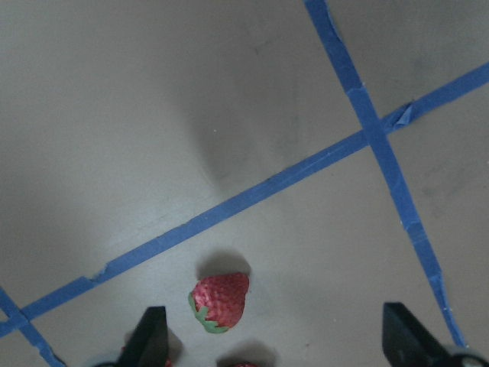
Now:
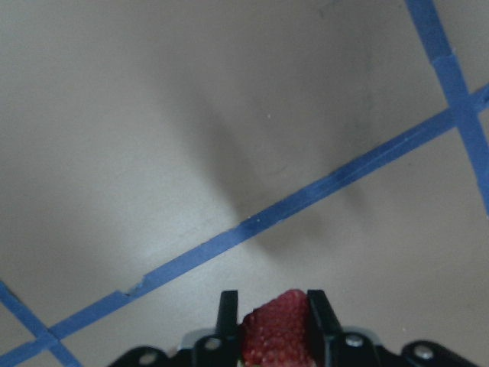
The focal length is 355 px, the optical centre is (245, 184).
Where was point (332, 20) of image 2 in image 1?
[265, 56]
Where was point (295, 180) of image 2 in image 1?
[237, 185]
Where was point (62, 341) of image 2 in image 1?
[31, 321]
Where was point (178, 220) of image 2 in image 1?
[137, 215]
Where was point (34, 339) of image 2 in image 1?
[7, 319]
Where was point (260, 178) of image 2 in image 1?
[207, 182]
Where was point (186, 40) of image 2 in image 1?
[148, 66]
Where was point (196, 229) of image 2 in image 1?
[153, 224]
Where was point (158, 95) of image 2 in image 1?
[123, 109]
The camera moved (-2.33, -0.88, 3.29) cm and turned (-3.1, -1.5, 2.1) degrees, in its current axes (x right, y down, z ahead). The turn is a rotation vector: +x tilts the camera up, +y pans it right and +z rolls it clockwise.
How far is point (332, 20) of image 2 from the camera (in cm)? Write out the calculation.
In image 1: (265, 56)
Lens distortion: small
Corrected for the turn = (265, 56) rotated by (3.1, 1.5, -2.1) degrees = (270, 33)
Parallax in x = 270 - 332 = -62 px
Pixels from centre = 270 - 245 = 25 px
Depth = (focal length × move right - pixels from centre × move ahead) / parallax = (355 × (-2.33) - 25 × 3.29) / (-62) = (-827.15 - 82.25) / (-62) = -909.4 / (-62) = 14.7 cm
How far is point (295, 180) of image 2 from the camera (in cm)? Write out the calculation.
In image 1: (237, 185)
Lens distortion: small
Corrected for the turn = (237, 185) rotated by (3.1, 1.5, -2.1) degrees = (246, 166)
Parallax in x = 246 - 295 = -49 px
Pixels from centre = 246 - 245 = 1 px
Depth = (focal length × move right - pixels from centre × move ahead) / parallax = (355 × (-2.33) - 1 × 3.29) / (-49) = (-827.15 - 3.29) / (-49) = -830.44 / (-49) = 16.9 cm
